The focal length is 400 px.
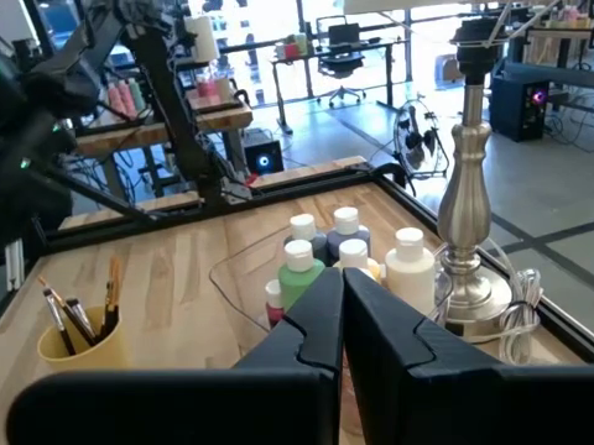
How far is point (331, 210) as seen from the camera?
832mm

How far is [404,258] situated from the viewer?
389mm

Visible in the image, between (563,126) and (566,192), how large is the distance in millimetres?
1147

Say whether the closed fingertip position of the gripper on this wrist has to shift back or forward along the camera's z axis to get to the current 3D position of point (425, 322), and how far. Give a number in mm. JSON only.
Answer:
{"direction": "back", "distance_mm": 35}

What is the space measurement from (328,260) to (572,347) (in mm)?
287

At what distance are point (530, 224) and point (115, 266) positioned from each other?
2285mm

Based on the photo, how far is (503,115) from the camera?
3252 millimetres

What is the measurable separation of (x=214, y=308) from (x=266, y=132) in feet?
7.43

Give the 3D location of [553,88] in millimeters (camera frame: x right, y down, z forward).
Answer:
(2067, -1081, 3140)

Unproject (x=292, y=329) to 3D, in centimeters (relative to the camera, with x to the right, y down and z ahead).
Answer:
(-0.1, 1.9, 7.1)

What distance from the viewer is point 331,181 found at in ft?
3.04

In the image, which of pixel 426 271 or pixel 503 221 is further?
pixel 503 221

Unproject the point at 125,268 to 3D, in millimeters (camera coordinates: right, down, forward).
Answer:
(-308, 83, 737)

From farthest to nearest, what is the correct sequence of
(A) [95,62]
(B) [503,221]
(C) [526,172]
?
(C) [526,172] > (B) [503,221] > (A) [95,62]

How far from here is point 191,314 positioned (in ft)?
1.95

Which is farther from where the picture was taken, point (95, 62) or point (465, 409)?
point (95, 62)

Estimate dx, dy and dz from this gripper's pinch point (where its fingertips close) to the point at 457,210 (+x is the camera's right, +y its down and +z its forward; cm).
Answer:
(16.5, -3.1, 33.6)

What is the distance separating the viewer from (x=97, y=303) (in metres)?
0.66

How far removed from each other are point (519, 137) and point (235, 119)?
2.54 metres

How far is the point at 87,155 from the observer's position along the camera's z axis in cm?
165.9

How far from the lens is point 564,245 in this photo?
6.427 ft

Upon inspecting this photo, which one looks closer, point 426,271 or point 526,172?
point 426,271

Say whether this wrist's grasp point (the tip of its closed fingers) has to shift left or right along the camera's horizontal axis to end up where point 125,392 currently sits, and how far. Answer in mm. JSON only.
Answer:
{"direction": "left", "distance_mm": 29}

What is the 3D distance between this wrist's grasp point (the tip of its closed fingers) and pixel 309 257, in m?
0.29

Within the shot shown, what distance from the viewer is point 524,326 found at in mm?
439

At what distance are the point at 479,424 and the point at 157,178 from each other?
283.2cm

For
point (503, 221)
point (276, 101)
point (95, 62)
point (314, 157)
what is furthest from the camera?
point (276, 101)
